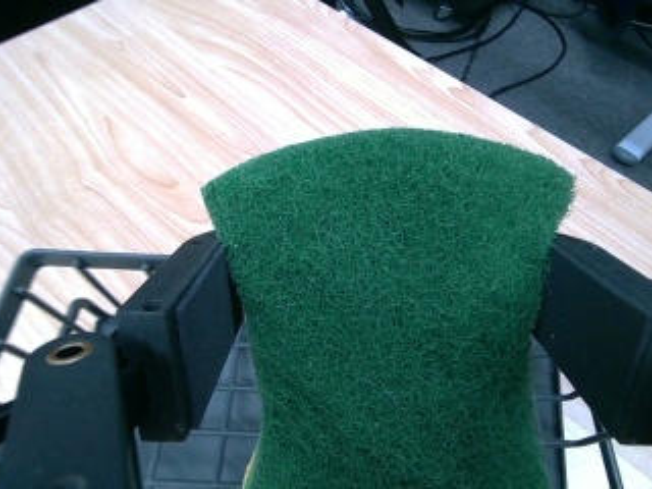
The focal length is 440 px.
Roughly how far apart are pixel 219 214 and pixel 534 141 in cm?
31.8

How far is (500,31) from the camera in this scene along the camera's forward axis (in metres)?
1.500

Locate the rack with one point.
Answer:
(41, 296)

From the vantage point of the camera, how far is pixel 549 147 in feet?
1.099

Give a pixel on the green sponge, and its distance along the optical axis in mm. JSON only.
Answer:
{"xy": [392, 314], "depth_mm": 85}

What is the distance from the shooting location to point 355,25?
0.422 metres

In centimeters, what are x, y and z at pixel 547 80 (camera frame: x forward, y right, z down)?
(137.2, 70.8, -52.5)

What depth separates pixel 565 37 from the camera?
148.7 centimetres

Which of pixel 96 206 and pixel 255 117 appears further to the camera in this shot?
pixel 255 117

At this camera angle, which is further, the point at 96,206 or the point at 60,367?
the point at 96,206

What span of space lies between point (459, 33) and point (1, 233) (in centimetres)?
151.5

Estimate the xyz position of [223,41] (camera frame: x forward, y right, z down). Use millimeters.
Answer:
(412, -94, -187)

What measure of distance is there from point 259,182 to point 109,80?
0.364 meters

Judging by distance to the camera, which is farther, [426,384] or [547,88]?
[547,88]

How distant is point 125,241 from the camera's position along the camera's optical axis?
298 millimetres

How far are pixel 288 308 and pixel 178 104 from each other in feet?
1.075

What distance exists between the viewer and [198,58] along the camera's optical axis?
40.0 cm

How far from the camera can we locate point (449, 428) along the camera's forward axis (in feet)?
0.283

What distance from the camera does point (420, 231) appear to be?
8.6cm
